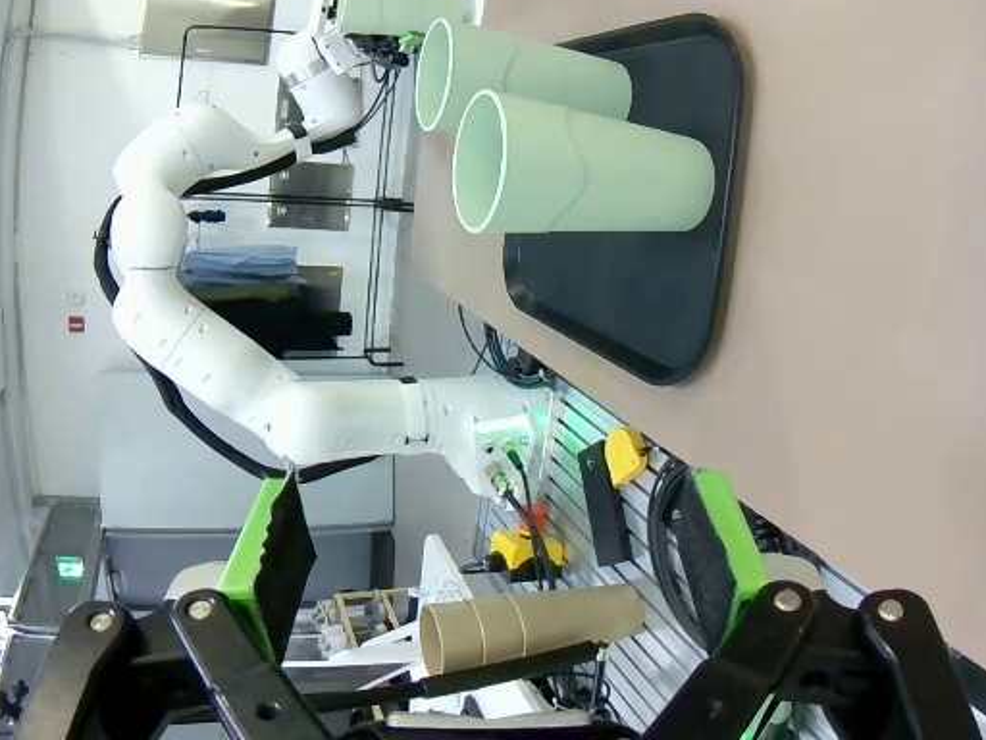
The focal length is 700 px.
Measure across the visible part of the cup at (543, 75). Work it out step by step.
True size ≈ 16.9 cm
Opposite edges: (416, 75), (626, 75)
Size in pixels = 626 - 416 = 210 px
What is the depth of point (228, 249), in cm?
407.3
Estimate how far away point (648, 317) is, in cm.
51.4
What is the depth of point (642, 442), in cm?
74.9
